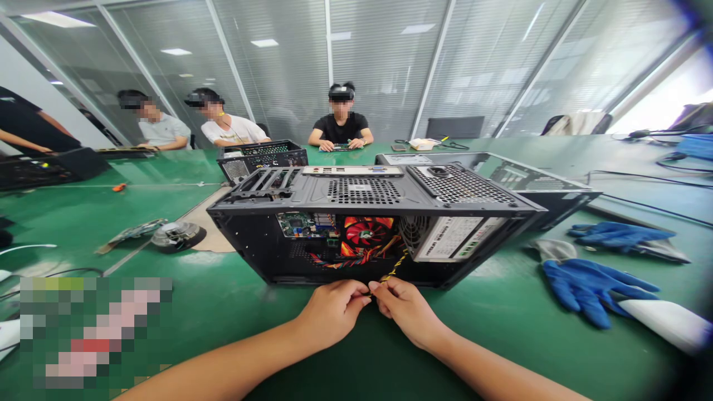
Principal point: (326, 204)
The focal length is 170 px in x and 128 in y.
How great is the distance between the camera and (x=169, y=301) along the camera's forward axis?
0.357 m

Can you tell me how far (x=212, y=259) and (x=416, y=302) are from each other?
44.7 centimetres

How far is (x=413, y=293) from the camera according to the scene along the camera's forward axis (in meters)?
0.272

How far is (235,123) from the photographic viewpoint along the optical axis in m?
1.575

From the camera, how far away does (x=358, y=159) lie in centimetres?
122.1

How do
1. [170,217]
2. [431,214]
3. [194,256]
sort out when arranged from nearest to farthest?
[431,214]
[194,256]
[170,217]

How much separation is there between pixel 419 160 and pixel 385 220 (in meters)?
0.438

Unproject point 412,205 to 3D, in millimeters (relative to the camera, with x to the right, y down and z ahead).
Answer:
(92, 2, 187)

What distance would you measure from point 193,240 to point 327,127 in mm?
1417

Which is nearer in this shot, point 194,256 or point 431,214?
point 431,214

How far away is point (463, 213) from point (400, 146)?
1.207 metres

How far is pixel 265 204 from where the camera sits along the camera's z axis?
19.9 centimetres

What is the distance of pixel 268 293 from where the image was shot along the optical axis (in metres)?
0.340

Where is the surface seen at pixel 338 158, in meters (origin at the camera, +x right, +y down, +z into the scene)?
(0.082, -0.417, 1.197)

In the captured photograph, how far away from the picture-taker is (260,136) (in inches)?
63.44

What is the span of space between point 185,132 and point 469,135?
2715 millimetres

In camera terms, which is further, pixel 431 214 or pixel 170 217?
pixel 170 217

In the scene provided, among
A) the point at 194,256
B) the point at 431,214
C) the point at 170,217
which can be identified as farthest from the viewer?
the point at 170,217

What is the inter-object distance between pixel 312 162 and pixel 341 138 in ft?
2.094

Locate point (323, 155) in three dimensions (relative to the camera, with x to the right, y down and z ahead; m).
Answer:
(-0.024, -0.440, 1.195)

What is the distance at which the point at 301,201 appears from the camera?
0.655ft

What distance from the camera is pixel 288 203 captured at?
196 millimetres
